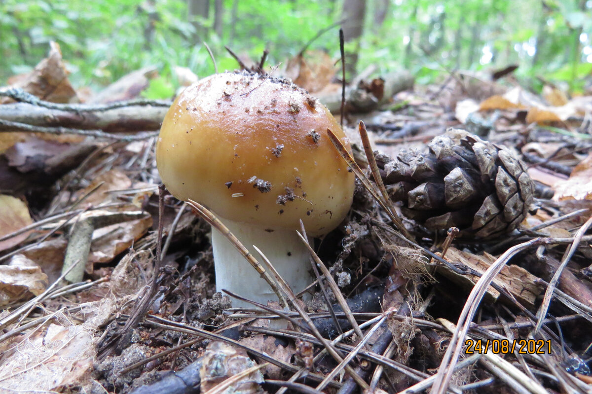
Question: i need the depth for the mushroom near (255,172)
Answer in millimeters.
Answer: About 110 mm

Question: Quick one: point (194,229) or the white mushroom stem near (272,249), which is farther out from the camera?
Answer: Point (194,229)

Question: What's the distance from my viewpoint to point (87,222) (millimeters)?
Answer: About 160 mm

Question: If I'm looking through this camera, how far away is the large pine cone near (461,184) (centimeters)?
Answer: About 11.9 cm

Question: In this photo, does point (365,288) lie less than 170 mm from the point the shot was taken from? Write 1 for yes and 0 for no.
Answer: 1

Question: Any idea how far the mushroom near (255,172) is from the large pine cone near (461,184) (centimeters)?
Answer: About 6.0 cm

